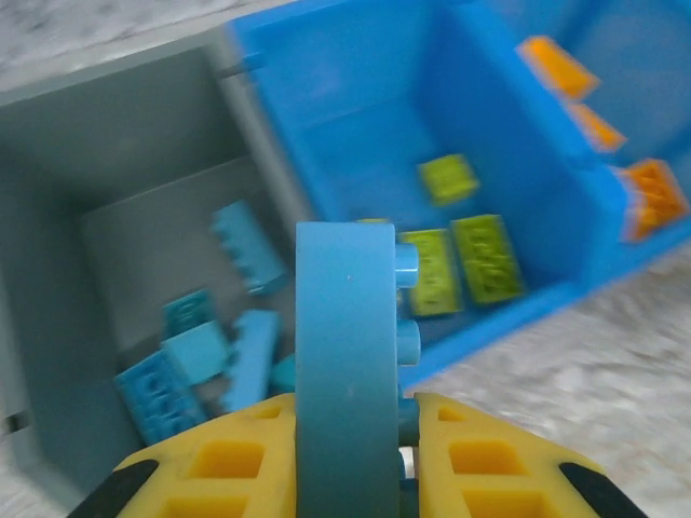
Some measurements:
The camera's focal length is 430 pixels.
If you widened the canvas to add room next to the blue brick at (343, 324) on the side away from the lime green bricks at (485, 254), which edge would you extend, right or left?
left
Cropping slivers off the image's upper edge, which object is lost sooner, the lime green bricks at (485, 254) or the blue bricks at (162, 389)?
the lime green bricks
Which direction, left or right, must x grow across the image so that the orange bricks at (648, 194) gets a smaller x than the lime green bricks at (485, 254)?
left
Were both items moved onto the same ray from the camera without changing their distances, which would be the occluded one, the lime green bricks at (485, 254) or the blue brick at (343, 324)?
the lime green bricks
If the photo were cut vertically halfway between the orange bricks at (648, 194) and the blue bricks at (162, 389), would the orange bricks at (648, 194) be on the left or right piece?
right
